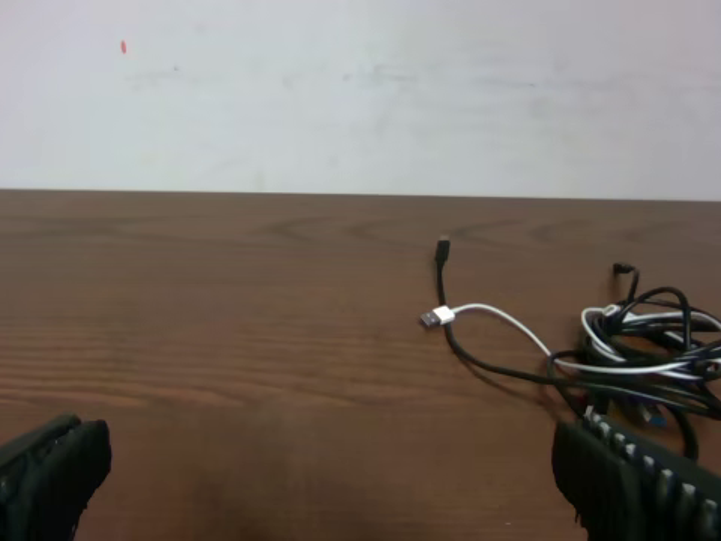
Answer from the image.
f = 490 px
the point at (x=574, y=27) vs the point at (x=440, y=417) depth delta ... 224 mm
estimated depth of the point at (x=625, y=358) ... 332 mm
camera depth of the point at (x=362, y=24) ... 519 mm
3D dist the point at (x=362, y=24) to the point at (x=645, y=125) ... 365 mm
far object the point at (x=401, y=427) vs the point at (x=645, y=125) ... the point at (x=645, y=125)
